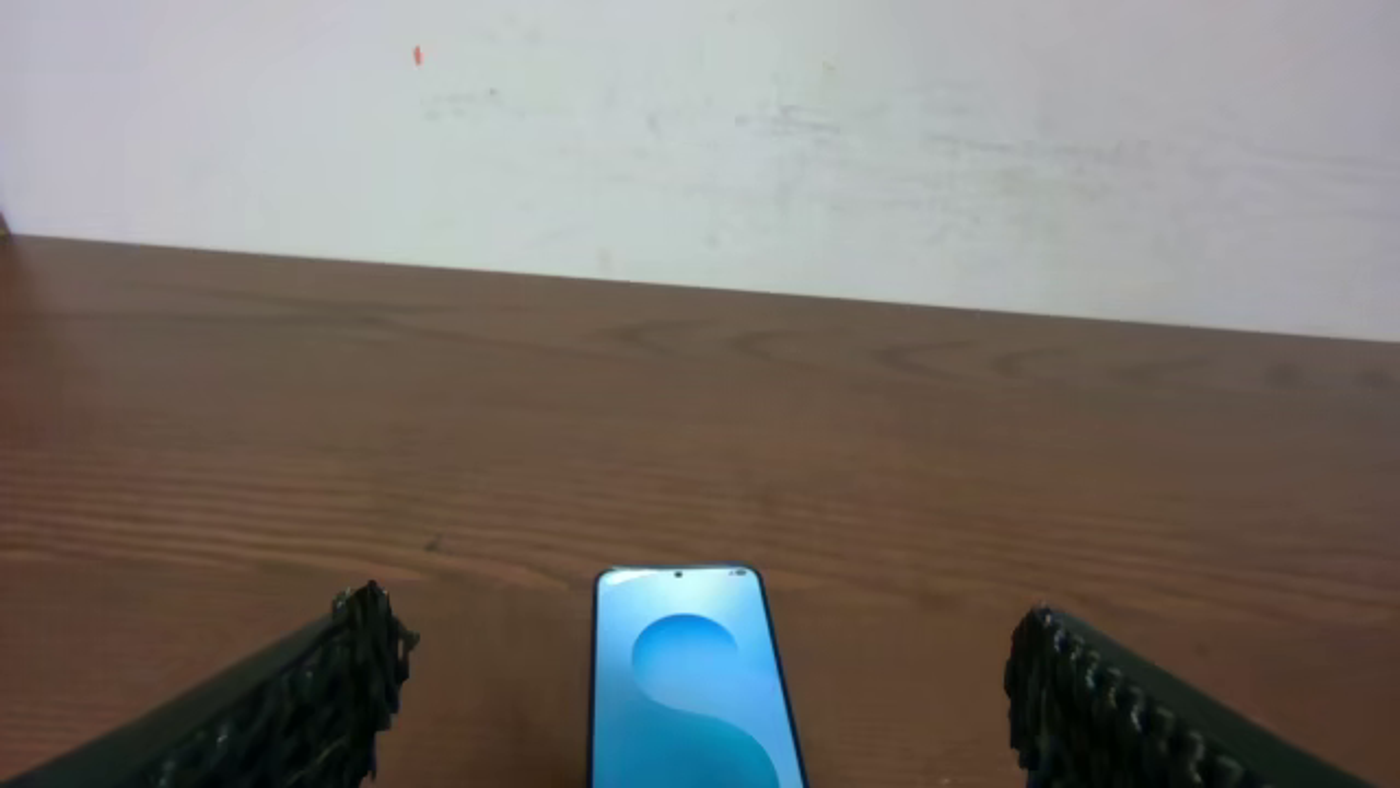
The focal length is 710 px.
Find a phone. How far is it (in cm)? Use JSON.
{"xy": [692, 729], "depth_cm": 25.4}
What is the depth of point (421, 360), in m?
0.470
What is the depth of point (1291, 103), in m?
0.551
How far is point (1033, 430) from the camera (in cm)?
46.4
